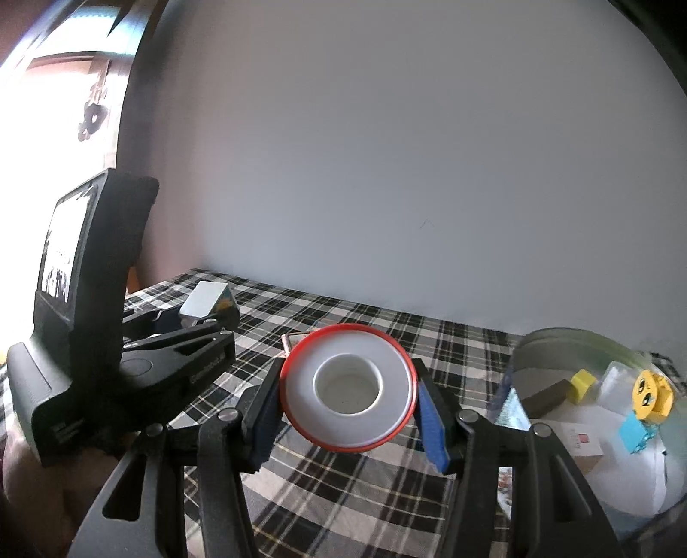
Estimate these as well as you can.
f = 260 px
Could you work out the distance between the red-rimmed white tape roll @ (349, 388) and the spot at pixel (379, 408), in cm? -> Approximately 1.5 cm.
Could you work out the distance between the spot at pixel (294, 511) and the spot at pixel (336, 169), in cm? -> Approximately 41.6 cm.
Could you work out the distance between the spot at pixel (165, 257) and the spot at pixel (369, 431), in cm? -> Approximately 80.1 cm.
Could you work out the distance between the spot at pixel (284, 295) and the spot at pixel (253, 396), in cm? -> Approximately 36.8 cm.
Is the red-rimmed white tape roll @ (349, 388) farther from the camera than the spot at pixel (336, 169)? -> No.
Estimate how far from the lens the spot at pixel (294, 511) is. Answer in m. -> Approximately 0.119 m.
